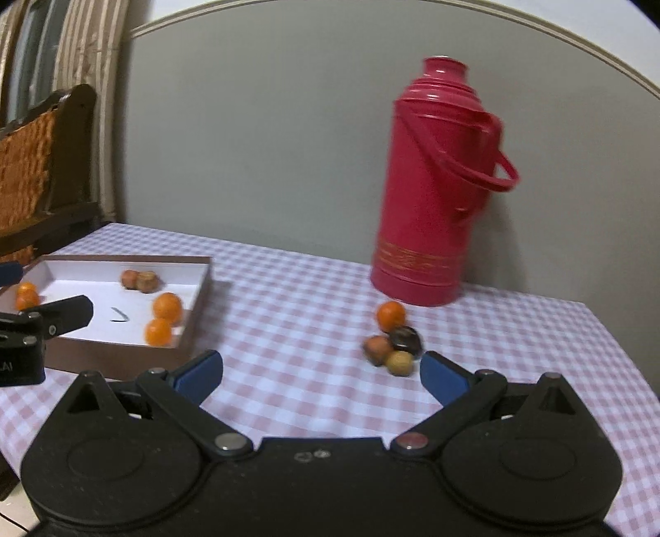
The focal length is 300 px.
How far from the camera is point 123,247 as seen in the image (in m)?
0.537

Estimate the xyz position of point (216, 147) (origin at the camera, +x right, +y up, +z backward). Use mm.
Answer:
(-228, 285, -589)

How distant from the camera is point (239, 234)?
65.4 cm

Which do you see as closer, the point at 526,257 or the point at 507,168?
the point at 507,168

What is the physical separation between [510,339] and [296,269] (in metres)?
0.354

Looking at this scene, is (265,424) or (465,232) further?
(465,232)

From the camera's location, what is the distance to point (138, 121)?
610 millimetres

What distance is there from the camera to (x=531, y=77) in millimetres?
373

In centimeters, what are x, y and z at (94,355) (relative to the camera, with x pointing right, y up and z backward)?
(-21.3, -7.1, -22.3)

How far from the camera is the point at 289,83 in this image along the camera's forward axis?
19.76 inches

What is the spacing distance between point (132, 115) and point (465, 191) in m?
0.792

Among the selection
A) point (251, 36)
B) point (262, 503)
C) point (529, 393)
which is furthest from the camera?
point (251, 36)

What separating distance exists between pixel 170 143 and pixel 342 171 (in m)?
0.420

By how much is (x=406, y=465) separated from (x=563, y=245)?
63.4 centimetres

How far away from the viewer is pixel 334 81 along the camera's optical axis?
482 millimetres

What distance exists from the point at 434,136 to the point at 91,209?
31.57 inches

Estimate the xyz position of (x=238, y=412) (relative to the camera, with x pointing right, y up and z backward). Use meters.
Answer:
(-0.071, -0.113, -0.238)

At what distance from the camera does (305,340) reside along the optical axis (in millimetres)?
344

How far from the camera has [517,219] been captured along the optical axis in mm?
485

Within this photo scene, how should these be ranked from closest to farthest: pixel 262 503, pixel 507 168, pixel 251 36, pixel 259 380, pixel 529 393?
1. pixel 262 503
2. pixel 529 393
3. pixel 259 380
4. pixel 507 168
5. pixel 251 36

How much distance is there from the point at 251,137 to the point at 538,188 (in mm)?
571

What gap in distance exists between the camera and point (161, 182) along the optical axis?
657 mm
